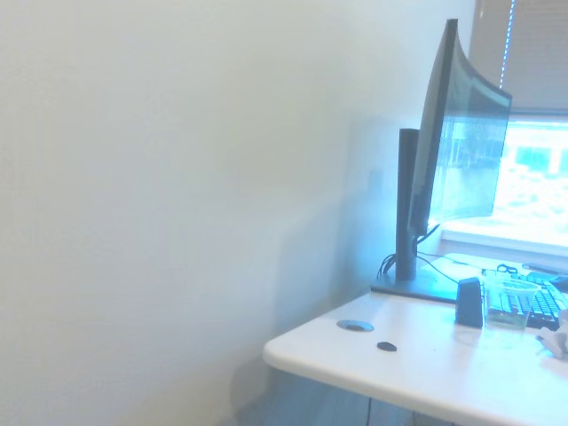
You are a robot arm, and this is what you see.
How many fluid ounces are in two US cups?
16 fluid ounces

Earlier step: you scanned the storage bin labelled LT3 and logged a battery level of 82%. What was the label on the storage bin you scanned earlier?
The storage bin was labelled LT3.

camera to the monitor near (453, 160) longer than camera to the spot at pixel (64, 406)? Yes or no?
yes

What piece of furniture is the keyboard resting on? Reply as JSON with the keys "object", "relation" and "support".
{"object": "keyboard", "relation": "on", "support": "desk"}

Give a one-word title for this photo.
Workspace

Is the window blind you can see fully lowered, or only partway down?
Only partway down

